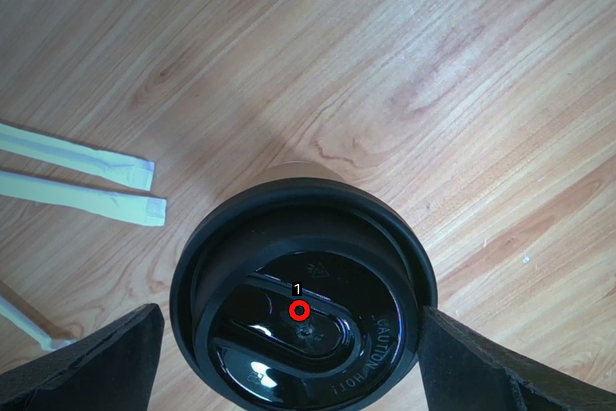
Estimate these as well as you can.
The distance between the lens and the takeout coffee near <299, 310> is 14 cm.
